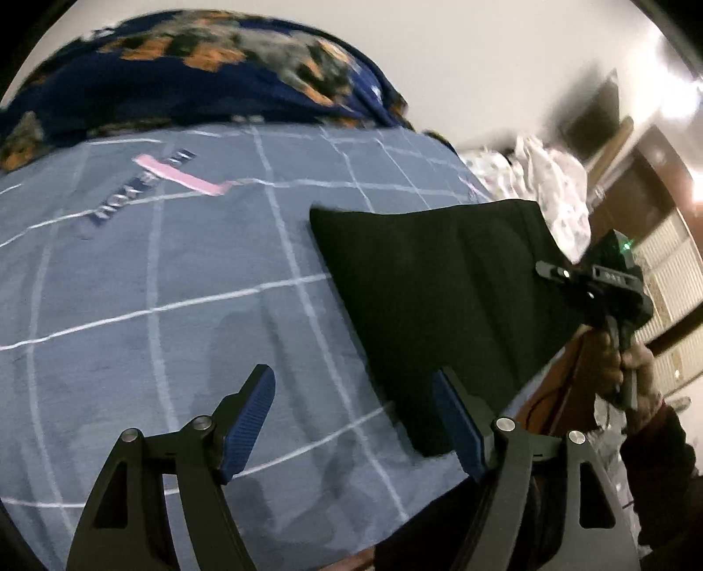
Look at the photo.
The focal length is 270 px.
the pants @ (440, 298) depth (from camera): 8.5 inches
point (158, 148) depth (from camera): 8.7 inches
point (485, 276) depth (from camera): 9.2 inches
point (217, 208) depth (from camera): 8.8 inches
